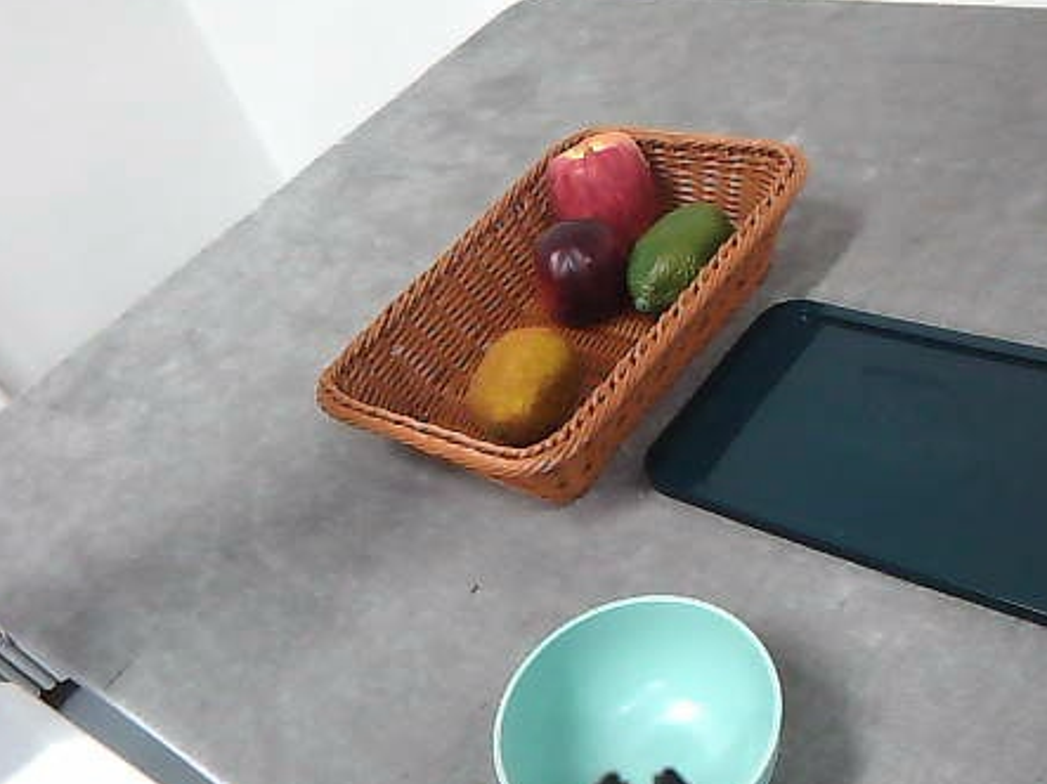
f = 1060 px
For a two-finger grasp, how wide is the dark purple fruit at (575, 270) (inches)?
2.1 inches

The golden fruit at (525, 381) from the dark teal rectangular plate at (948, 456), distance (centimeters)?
22.3 centimeters

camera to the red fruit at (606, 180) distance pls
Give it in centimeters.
66.0 centimeters

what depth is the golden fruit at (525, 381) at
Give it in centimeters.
56.7 centimeters

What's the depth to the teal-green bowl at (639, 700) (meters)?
0.484 meters

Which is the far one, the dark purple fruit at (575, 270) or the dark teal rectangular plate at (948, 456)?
The dark purple fruit

